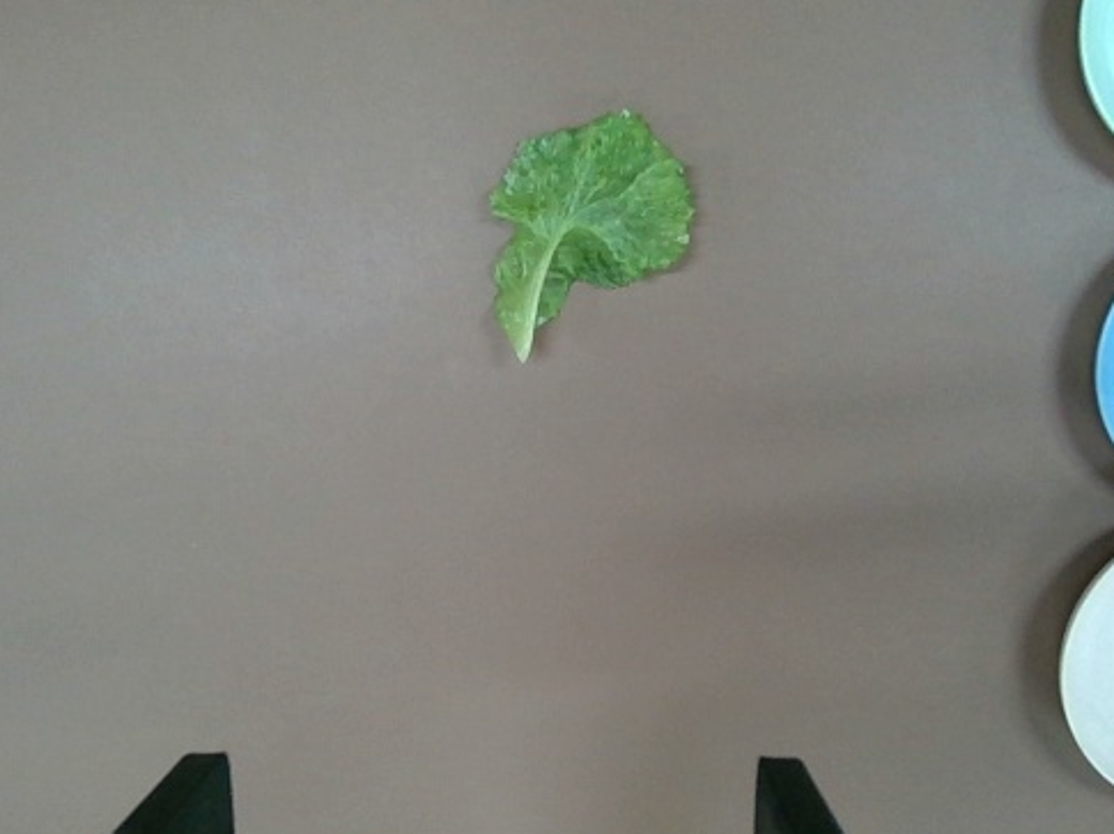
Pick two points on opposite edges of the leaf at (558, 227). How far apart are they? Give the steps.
Actual span ≈ 13.7 cm
Edges: (495, 269), (671, 156)
Span in the image = √((671 - 495)² + (269 - 156)²) = 209 px
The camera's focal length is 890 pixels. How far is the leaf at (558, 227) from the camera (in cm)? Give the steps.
Distance = focal length × actual span / span in the image = 890 × 13.7 / 209 = 58.3 cm
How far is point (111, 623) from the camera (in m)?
0.66
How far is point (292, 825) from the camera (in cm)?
68.1
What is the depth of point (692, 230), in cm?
59.6
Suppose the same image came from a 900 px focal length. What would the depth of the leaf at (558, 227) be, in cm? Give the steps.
Distance = focal length × actual span / span in the image = 900 × 13.7 / 209 = 59.0 cm
